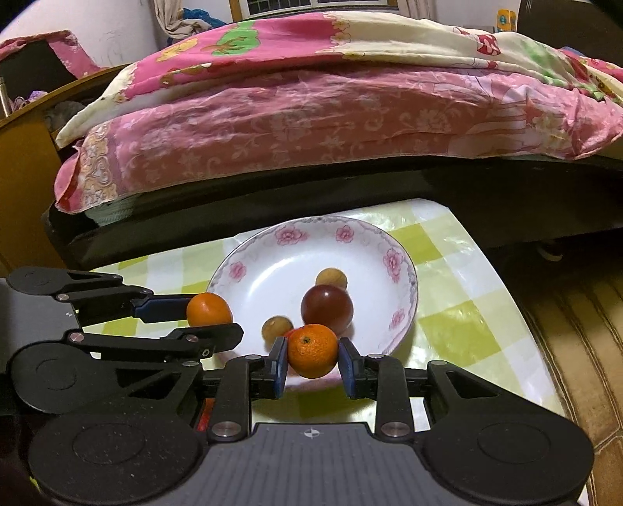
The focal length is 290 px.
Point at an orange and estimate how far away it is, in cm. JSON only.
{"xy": [312, 345], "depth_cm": 13.3}
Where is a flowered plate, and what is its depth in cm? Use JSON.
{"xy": [264, 278], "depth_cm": 28.3}
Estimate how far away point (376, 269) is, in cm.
26.0
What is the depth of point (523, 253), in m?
0.615
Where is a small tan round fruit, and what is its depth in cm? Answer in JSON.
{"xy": [331, 276], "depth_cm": 24.2}
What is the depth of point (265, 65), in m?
0.263
